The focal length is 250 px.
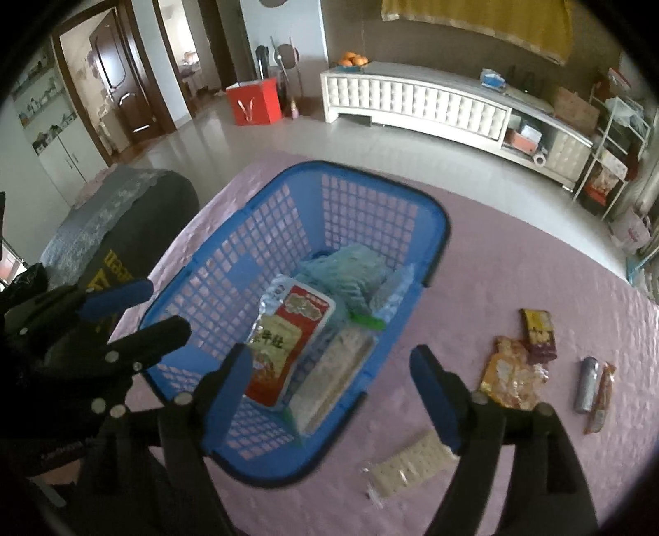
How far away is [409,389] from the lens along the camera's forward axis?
0.235m

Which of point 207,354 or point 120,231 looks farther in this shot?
point 120,231

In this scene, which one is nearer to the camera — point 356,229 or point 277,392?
point 277,392

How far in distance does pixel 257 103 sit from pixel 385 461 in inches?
76.37

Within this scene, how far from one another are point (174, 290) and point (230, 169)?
1372 mm

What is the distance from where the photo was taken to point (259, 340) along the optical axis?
243 mm

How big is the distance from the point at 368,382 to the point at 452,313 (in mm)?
188

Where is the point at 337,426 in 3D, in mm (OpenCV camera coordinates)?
(4, 79, 119)

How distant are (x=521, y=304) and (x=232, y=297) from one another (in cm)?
35.8

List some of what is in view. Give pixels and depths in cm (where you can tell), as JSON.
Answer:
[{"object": "dark purple packet", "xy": [538, 336], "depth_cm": 22.8}, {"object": "orange packet", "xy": [511, 379], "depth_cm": 21.6}, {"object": "silver stick", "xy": [587, 384]}, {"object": "blue lattice basket", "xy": [255, 231], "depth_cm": 24.1}, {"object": "clear cracker packet", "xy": [338, 371]}, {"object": "red-and-yellow snack packet", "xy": [288, 342], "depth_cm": 23.7}]

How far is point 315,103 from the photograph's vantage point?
1.569 metres

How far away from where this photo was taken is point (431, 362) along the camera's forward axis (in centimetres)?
9.1

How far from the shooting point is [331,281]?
0.850ft

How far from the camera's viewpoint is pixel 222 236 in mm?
210

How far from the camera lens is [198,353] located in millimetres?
222

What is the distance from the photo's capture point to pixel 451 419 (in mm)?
66

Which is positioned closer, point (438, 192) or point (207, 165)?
point (438, 192)

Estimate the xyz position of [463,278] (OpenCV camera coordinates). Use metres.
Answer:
(0.174, -0.002, 0.295)
